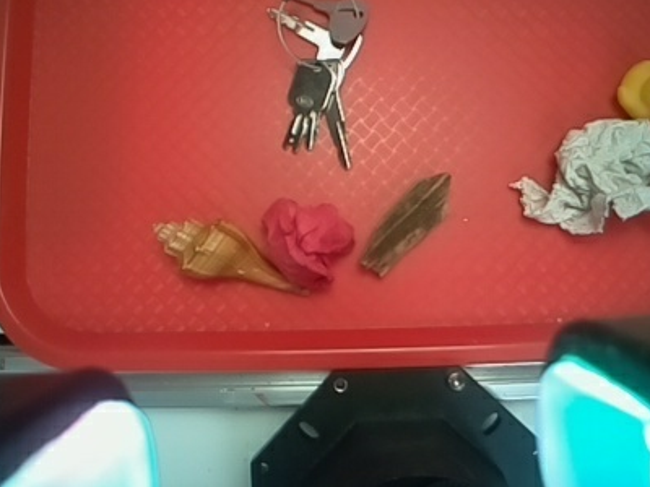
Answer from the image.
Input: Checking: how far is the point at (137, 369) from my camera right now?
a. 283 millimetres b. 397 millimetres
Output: a. 283 millimetres
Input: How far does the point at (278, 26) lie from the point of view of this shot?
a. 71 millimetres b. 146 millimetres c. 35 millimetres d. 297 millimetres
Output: d. 297 millimetres
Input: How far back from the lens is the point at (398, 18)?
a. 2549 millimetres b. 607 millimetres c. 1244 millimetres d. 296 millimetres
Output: d. 296 millimetres
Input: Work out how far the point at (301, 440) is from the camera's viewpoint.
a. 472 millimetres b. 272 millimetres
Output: b. 272 millimetres
